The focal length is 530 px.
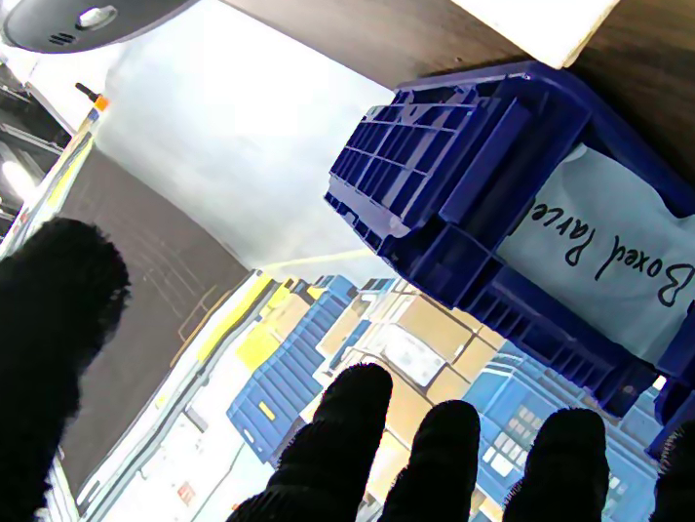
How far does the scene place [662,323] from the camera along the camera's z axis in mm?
312

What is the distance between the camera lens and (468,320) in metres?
0.579

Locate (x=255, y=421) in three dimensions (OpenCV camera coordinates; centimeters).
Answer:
(-11.1, 19.8, 66.2)

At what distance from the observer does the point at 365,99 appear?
0.753 meters

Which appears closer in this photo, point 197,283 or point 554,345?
point 554,345

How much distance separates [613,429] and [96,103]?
100.7 centimetres

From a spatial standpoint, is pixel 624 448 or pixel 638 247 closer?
pixel 638 247

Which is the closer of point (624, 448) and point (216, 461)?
point (624, 448)

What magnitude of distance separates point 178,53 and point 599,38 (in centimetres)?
87.9

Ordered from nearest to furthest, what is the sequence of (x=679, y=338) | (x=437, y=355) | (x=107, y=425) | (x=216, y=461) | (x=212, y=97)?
(x=679, y=338), (x=437, y=355), (x=216, y=461), (x=107, y=425), (x=212, y=97)

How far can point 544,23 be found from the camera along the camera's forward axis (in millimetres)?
166

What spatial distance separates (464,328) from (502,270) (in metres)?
0.298

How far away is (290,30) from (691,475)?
0.753 m

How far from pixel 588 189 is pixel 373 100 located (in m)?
0.481

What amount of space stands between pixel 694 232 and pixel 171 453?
2.161 feet

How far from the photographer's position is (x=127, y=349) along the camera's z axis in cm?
84.8

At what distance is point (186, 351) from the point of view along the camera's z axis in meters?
0.777

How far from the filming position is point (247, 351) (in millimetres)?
719

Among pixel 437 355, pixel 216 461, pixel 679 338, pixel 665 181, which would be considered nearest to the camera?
pixel 679 338

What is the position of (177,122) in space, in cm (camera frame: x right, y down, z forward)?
(-28.5, -23.4, 94.6)

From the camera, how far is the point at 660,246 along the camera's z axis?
1.017ft

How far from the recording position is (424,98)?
430mm

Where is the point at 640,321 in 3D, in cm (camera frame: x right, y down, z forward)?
(18.4, 3.8, 31.7)
